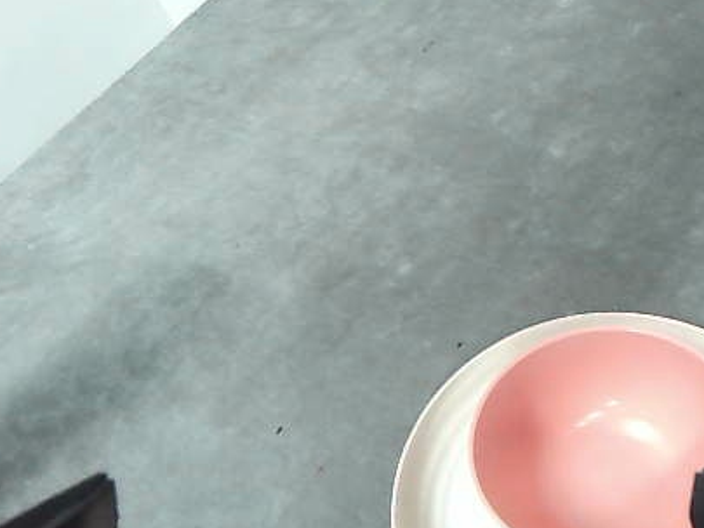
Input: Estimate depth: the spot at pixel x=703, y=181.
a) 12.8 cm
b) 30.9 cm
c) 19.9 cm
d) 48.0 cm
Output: d) 48.0 cm
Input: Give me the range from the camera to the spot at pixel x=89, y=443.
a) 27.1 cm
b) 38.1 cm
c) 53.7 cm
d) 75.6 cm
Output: c) 53.7 cm
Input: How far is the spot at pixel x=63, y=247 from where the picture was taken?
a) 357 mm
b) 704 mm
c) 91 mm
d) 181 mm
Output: b) 704 mm
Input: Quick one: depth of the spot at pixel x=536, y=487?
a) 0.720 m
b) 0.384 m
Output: b) 0.384 m
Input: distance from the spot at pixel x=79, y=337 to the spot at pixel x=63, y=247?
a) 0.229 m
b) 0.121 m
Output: b) 0.121 m
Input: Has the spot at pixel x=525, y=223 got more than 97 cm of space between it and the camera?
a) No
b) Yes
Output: a) No
